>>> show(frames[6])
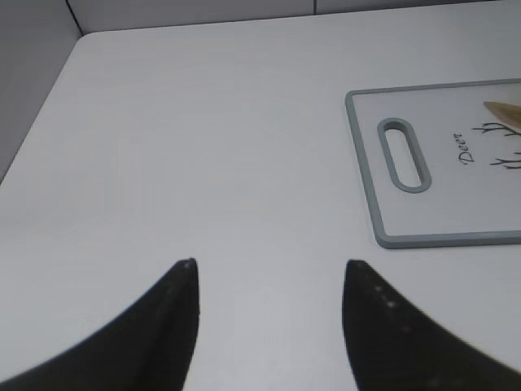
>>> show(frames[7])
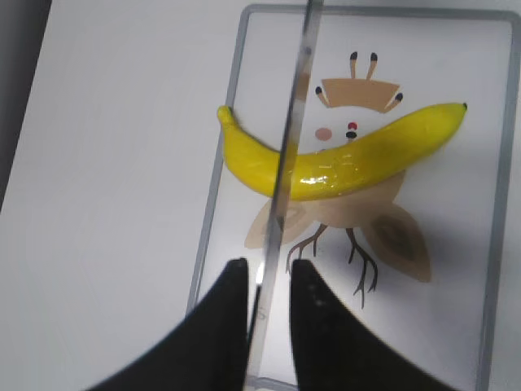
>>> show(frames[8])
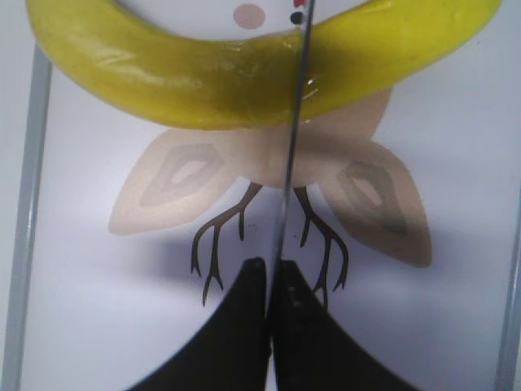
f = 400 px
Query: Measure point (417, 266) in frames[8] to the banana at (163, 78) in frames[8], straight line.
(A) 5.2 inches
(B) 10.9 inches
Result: (A) 5.2 inches
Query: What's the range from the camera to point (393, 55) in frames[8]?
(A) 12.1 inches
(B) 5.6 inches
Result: (B) 5.6 inches
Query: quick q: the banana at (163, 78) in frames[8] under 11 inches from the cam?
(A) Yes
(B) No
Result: (A) Yes
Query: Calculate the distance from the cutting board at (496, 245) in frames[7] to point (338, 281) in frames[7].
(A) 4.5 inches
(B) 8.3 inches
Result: (A) 4.5 inches
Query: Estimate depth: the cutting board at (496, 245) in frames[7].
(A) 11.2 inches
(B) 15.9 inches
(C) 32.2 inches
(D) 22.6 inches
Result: (A) 11.2 inches
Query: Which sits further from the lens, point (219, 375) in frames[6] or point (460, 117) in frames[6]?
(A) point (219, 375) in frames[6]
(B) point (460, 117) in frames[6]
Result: (B) point (460, 117) in frames[6]
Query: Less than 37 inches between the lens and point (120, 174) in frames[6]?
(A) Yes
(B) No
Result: (A) Yes
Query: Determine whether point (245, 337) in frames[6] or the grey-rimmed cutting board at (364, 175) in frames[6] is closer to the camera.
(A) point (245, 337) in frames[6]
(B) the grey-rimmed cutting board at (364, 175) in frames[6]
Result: (A) point (245, 337) in frames[6]
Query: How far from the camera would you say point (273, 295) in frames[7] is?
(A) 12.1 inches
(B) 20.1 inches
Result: (A) 12.1 inches
